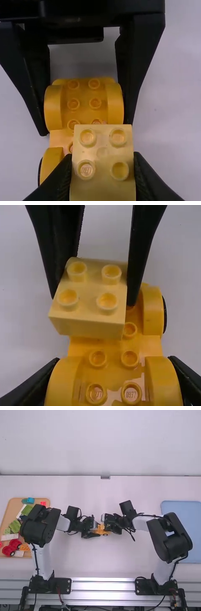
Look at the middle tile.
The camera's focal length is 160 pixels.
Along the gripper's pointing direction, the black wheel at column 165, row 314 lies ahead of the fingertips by 15mm.
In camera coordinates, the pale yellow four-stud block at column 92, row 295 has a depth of 75mm.
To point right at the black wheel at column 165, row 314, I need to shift 29mm to the right and 26mm up.
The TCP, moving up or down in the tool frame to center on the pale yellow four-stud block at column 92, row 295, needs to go 45mm up.
